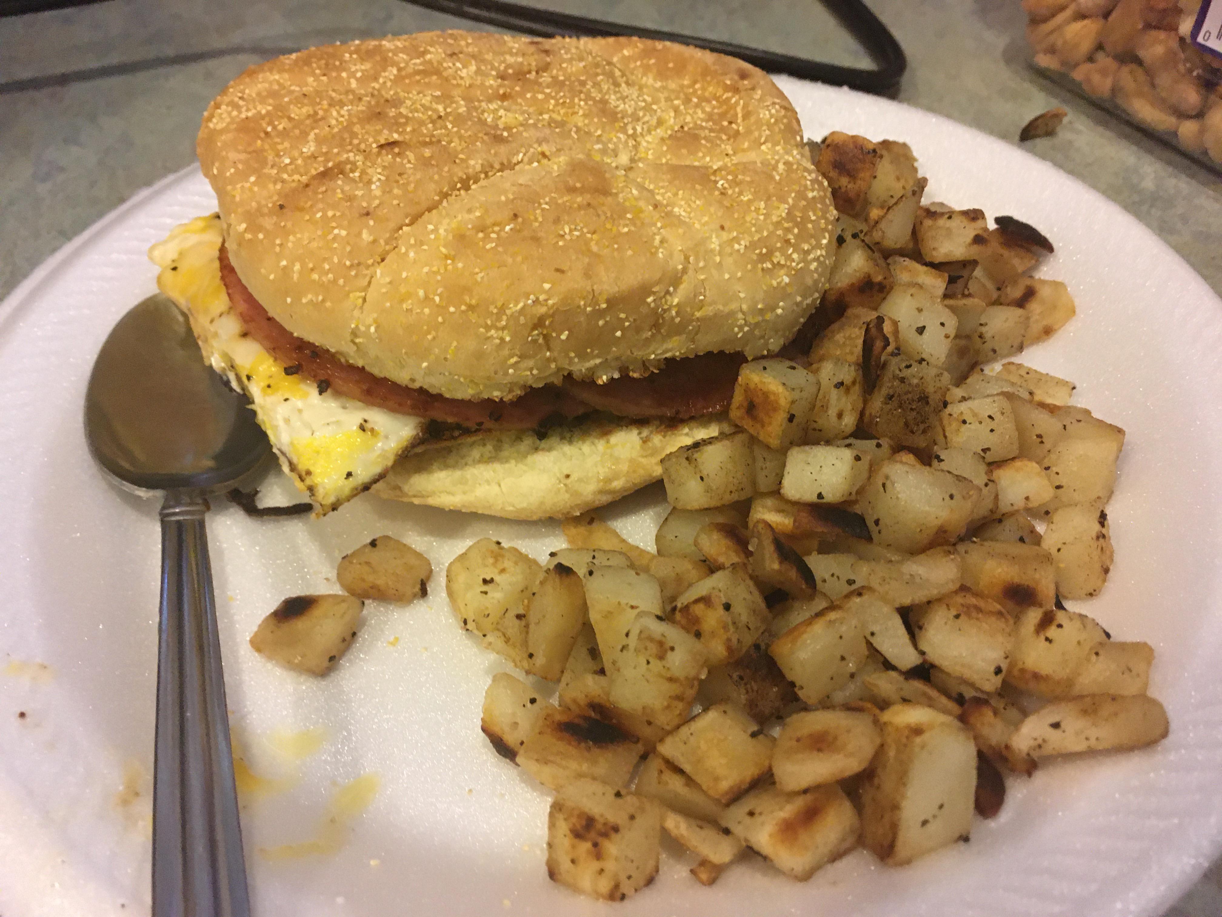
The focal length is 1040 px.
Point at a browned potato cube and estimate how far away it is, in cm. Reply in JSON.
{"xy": [918, 785], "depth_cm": 13.9}
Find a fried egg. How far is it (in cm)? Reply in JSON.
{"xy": [276, 395], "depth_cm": 18.0}
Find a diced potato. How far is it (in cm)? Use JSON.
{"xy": [1091, 725], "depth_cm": 14.6}
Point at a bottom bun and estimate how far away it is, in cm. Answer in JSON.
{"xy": [543, 466], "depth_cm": 18.6}
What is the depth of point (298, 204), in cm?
17.3
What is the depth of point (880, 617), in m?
0.154
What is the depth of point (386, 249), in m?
0.169
